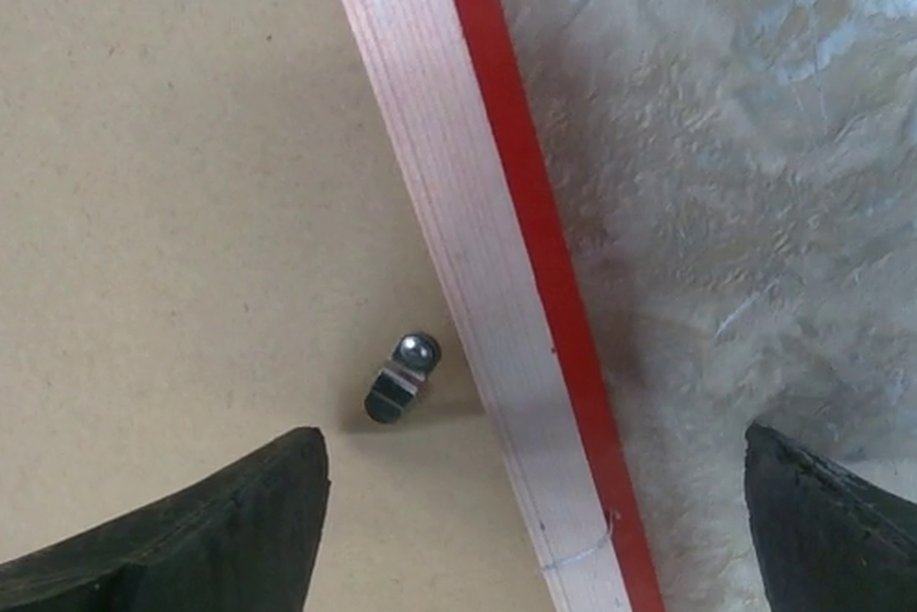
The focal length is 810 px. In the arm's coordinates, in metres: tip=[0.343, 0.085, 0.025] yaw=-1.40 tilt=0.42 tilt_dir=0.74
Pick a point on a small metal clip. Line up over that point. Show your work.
Small metal clip: at (413, 361)
Going straight down, the gripper lands at: (549, 417)
Error right in the picture ≈ -0.027 m
Error up in the picture ≈ 0.011 m
Picture right, in the arm's axes = (cos(yaw), sin(yaw)) = (cos(-1.40), sin(-1.40)) = (0.170, -0.985)
Picture up, in the arm's axes = (-sin(yaw), cos(yaw)) = (0.985, 0.170)
Move = error right × picture right + error up × picture up = -0.027 × (0.170, -0.985) + 0.011 × (0.985, 0.170) = (0.006, 0.028) m
New position = tip + move = (0.343, 0.085) + (0.006, 0.028) = (0.349, 0.113) m
Length of the move = √(0.006² + 0.028²) = 0.029 m
Lined up before the move (within 0.02 m)? 0.029 ≥ 0.02, so no
